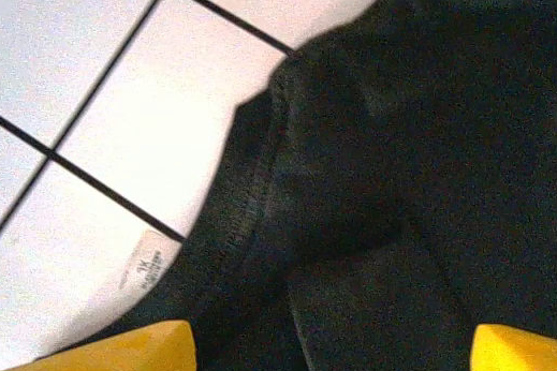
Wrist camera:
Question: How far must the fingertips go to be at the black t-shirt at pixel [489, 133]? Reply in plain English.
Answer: The fingertips are 12.8 cm from the black t-shirt at pixel [489, 133].

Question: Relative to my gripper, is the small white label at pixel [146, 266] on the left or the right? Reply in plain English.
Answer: Left, that's it.

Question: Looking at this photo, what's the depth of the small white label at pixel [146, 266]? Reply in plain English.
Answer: 19.1 cm from the camera.

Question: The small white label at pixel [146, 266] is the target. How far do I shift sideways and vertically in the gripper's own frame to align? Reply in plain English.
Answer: The sideways and vertical offset from the gripper's axis to the small white label at pixel [146, 266] is 8.3 cm left and 4.3 cm down.

